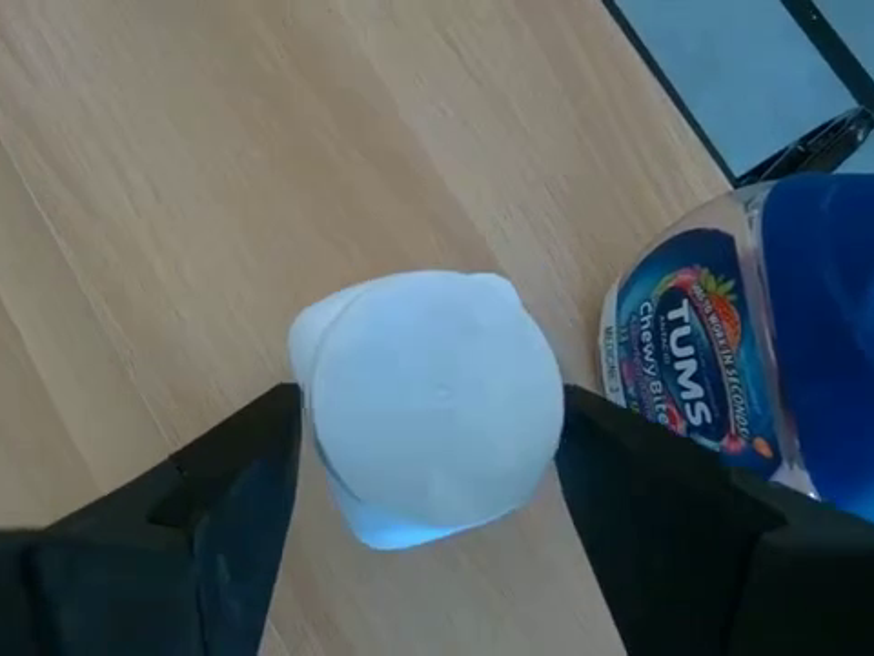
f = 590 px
How much must you move, and which ways, to put your fingers on the blue label at 687,345? Round it.
The fingertips need to go 0.06 meters right, 0.01 meters up and 0.03 meters forward.
